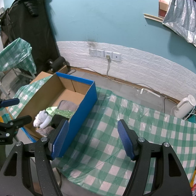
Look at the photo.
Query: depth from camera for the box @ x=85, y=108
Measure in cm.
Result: approximately 34.2 cm
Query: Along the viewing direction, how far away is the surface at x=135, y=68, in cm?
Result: approximately 81.2 cm
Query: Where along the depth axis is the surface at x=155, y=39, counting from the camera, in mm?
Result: approximately 508 mm
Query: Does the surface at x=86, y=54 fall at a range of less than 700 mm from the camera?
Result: no
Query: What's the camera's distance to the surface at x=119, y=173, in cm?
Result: approximately 24.4 cm
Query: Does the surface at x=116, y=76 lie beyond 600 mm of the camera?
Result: yes
